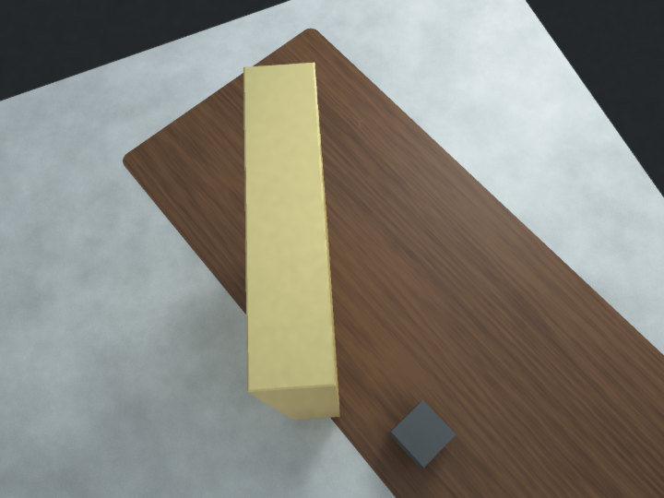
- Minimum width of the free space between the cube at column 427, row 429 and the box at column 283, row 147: 39 millimeters
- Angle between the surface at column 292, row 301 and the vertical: 90 degrees
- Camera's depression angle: 70 degrees
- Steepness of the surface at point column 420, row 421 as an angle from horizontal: 0 degrees
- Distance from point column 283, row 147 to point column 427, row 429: 239 millimeters
